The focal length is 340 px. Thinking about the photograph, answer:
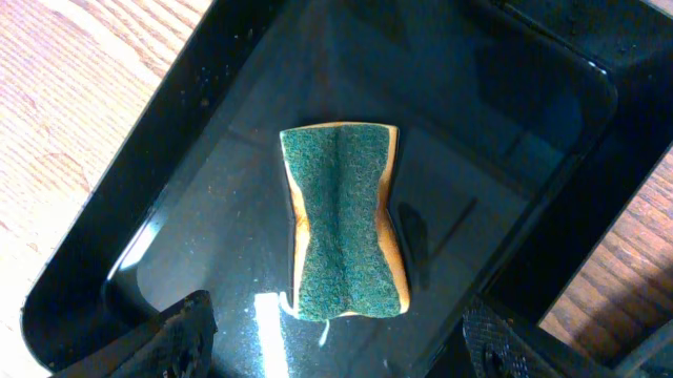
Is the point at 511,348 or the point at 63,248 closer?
the point at 511,348

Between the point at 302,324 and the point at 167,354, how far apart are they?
0.122 m

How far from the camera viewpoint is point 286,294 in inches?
7.31

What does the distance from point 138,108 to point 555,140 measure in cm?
22.7

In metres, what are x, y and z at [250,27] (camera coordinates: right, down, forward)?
(-0.047, -0.085, 0.177)

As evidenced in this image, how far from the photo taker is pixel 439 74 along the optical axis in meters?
0.178

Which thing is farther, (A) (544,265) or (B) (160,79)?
(B) (160,79)

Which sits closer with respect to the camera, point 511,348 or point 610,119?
point 511,348

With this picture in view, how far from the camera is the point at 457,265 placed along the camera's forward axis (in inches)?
7.03

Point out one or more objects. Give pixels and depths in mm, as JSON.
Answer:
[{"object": "small tray", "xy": [159, 158], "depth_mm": 174}, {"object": "sponge", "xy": [345, 221], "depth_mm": 153}]

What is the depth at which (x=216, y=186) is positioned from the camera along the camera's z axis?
7.39 inches

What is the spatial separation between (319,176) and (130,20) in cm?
14.8

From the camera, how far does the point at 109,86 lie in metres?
0.194

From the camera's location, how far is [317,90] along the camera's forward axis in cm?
18.3

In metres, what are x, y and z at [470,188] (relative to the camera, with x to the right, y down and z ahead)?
(0.068, -0.001, 0.177)

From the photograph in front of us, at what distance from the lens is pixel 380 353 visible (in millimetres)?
182

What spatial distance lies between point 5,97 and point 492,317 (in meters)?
0.274

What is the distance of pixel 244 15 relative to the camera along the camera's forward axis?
0.169 meters
